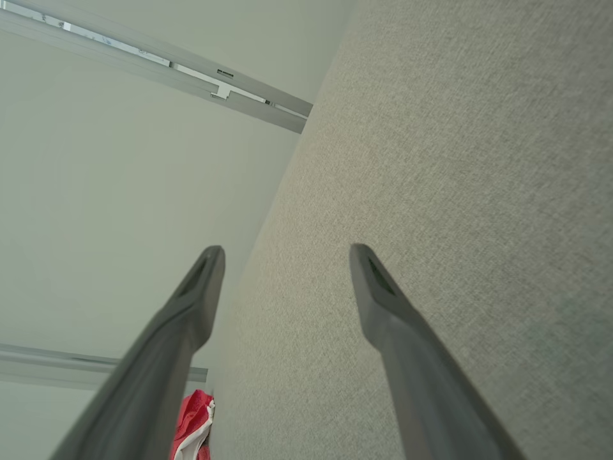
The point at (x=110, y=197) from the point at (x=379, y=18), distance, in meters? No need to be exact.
0.73m
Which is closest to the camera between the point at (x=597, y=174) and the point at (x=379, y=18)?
The point at (x=597, y=174)
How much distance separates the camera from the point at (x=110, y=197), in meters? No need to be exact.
0.75m
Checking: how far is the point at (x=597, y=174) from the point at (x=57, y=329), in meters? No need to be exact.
1.26m
